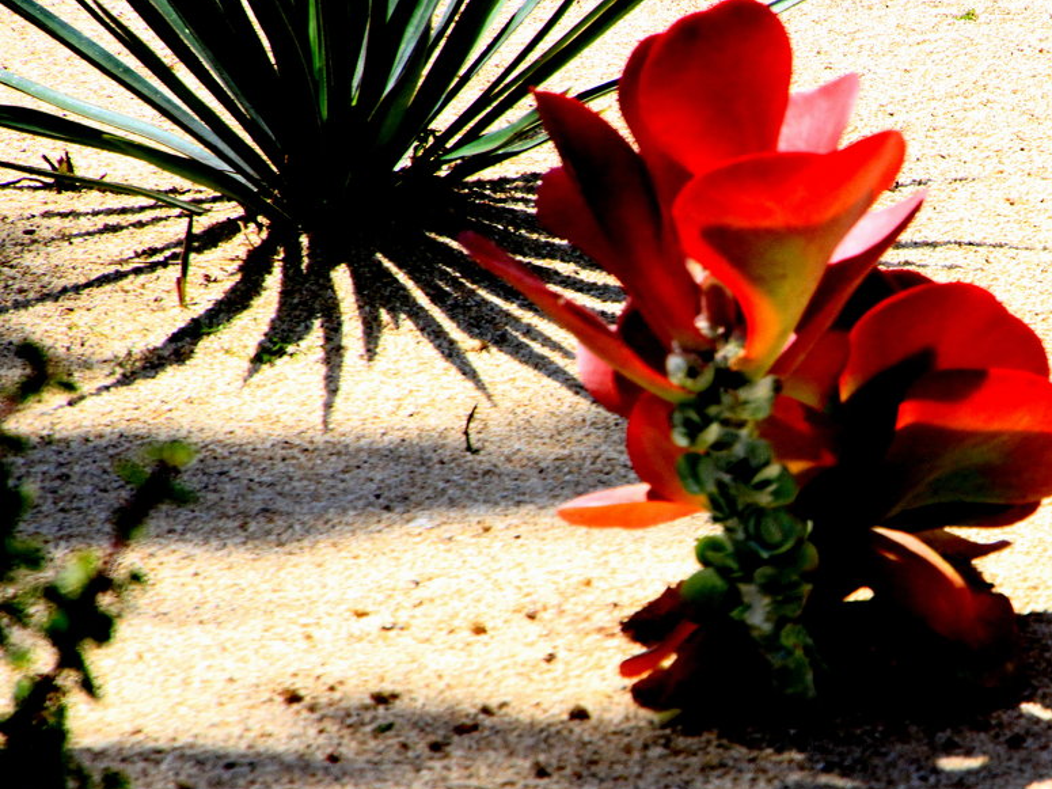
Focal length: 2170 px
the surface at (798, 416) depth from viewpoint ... 1131 millimetres
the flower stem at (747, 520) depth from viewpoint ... 1074 millimetres
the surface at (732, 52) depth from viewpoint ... 1094 millimetres
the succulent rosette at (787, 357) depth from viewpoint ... 1086 millimetres
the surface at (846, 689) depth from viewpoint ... 1176 millimetres
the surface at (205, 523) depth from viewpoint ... 1378 millimetres
